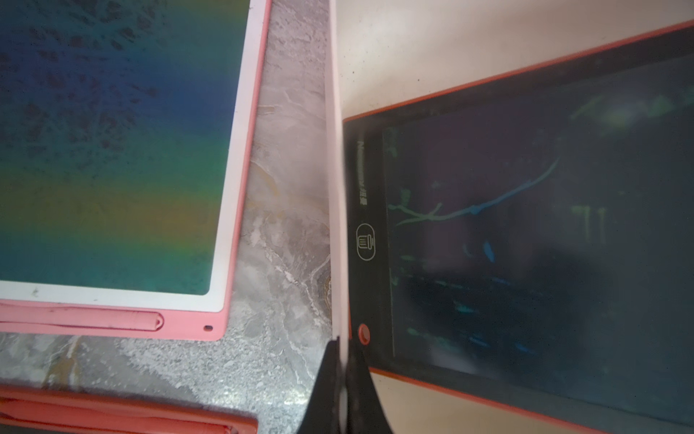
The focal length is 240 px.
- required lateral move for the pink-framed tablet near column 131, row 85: Left
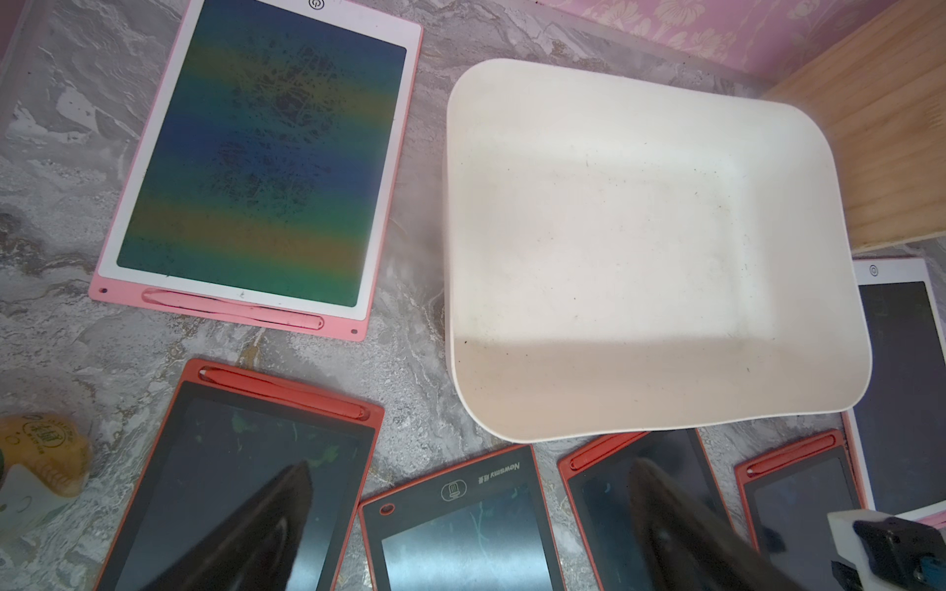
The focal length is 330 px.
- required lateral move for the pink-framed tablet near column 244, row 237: Left
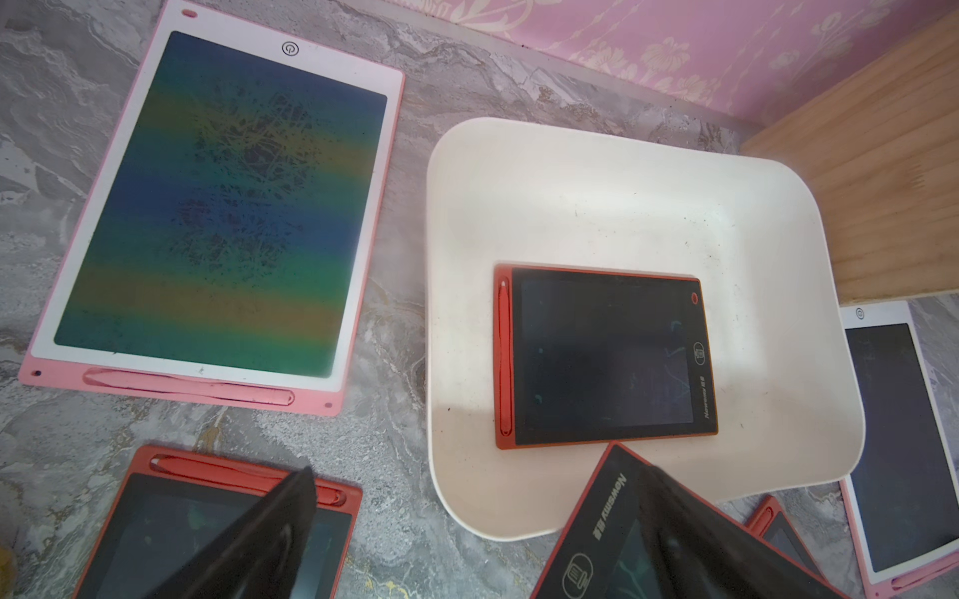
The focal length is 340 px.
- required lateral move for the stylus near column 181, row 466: Left
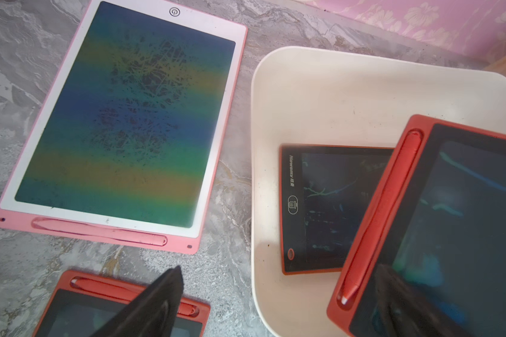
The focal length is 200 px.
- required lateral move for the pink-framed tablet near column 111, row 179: Left
